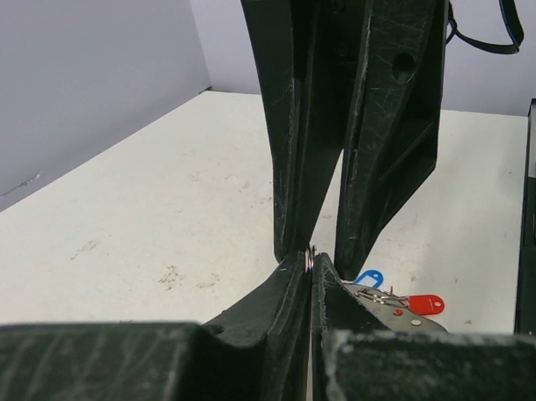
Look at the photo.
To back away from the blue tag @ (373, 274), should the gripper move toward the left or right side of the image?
left

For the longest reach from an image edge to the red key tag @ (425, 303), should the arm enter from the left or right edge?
left

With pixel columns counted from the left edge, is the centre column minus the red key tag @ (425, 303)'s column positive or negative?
negative

